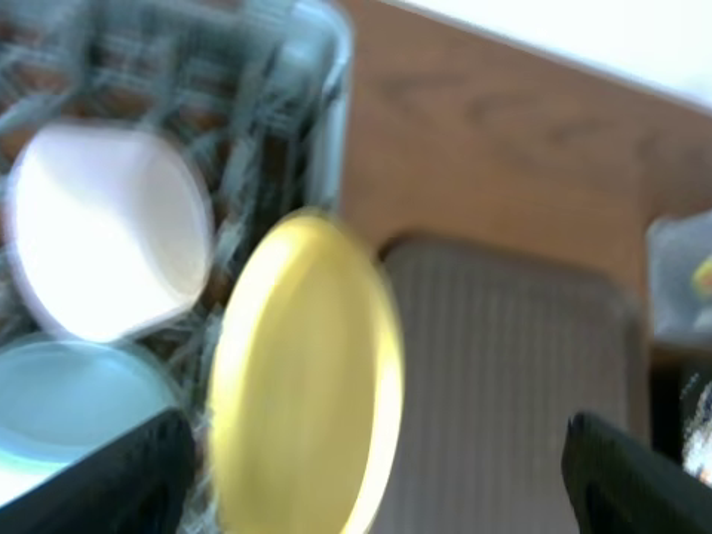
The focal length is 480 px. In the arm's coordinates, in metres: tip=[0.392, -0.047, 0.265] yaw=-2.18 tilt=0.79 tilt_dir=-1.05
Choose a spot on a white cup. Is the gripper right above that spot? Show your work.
White cup: pixel (110, 221)
Spot straight below the gripper: (225, 400)
Gap right in the image ≈ -0.067 m
Gap up in the image ≈ 0.082 m
Image right, in the arm's axes = (cos(yaw), sin(yaw)) = (cos(-2.18), sin(-2.18)) = (-0.572, -0.820)
Image up, in the arm's axes = (-sin(yaw), cos(yaw)) = (0.820, -0.572)
Move = gap right · image right + gap up · image up = -0.067 · (-0.572, -0.820) + 0.082 · (0.820, -0.572) = (0.106, 0.008) m
Target = tip + move = (0.392, -0.047) + (0.106, 0.008) = (0.498, -0.039) m
Distance to move = √(0.106² + 0.008²) = 0.106 m
Lined up (within 0.02 m)? 0.106 ≥ 0.02, so no
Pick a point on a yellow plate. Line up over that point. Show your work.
Yellow plate: pixel (304, 407)
Spot straight below the gripper: (225, 400)
Gap right in the image ≈ 0.038 m
Gap up in the image ≈ -0.002 m
Image right, in the arm's axes = (cos(yaw), sin(yaw)) = (cos(-2.18), sin(-2.18)) = (-0.572, -0.820)
Image up, in the arm's axes = (-sin(yaw), cos(yaw)) = (0.820, -0.572)
Move = gap right · image right + gap up · image up = 0.038 · (-0.572, -0.820) + (-0.002) · (0.820, -0.572) = (-0.023, -0.030) m
Target = tip + move = (0.392, -0.047) + (-0.023, -0.030) = (0.369, -0.077) m
Distance to move = √((-0.023)² + (-0.030)²) = 0.038 m
Already lined up (within 0.02 m)? 0.038 ≥ 0.02, so no
